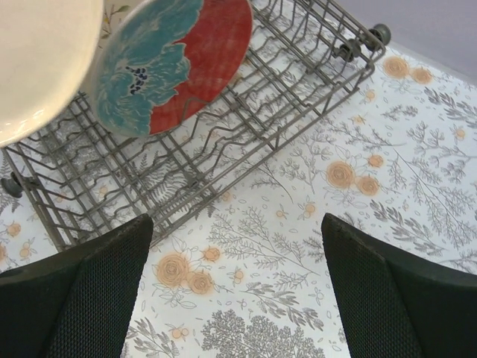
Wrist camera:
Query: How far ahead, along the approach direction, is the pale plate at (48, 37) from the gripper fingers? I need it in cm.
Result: 6.4 cm
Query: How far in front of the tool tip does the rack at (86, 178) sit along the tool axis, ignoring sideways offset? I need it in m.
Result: 0.196 m
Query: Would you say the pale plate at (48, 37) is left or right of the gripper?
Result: left
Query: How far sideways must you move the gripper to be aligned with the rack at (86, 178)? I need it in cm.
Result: left by 22.2 cm
